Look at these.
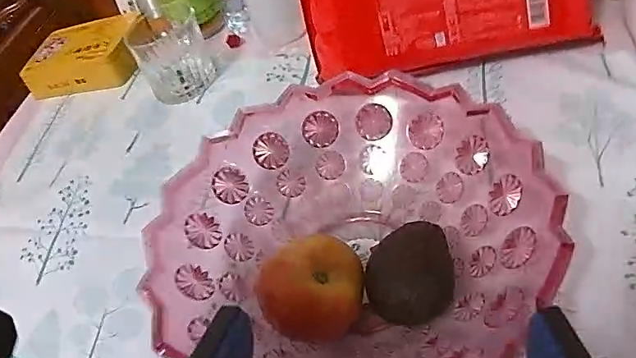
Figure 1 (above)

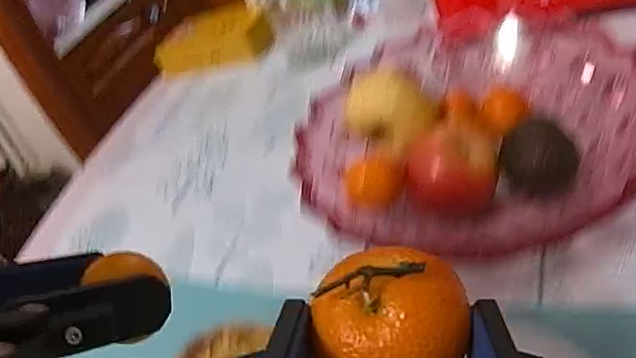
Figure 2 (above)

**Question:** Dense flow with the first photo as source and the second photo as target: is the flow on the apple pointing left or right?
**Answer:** right

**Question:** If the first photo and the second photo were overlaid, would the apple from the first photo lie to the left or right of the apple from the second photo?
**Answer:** left

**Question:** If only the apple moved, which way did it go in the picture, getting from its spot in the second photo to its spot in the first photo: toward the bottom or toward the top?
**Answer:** toward the bottom

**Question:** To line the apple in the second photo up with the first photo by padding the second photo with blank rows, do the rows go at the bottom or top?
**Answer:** top

